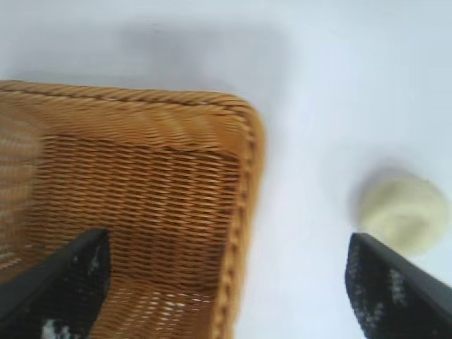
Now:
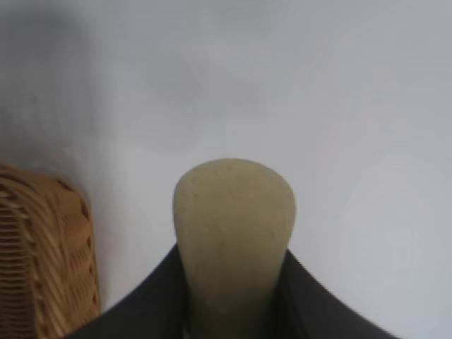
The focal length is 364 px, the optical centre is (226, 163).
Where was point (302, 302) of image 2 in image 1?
on the gripper
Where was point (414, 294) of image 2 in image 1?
out of view
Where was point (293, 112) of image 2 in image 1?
out of view
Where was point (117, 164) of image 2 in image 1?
[278, 129]
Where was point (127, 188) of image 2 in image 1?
[282, 152]
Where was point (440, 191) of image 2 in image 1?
out of view
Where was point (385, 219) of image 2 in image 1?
out of view
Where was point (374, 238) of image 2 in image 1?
out of view
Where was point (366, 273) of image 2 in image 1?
out of view
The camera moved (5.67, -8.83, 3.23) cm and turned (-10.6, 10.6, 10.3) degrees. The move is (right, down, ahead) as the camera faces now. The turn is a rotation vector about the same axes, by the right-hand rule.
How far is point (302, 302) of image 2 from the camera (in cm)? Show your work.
Same point in image 1: it moves with the camera, so can't triangulate
Depth by eye ≈ 7.8 cm
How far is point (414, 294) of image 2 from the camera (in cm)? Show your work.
Same point in image 1: out of view, so can't triangulate
Depth by eye ≈ 26.2 cm
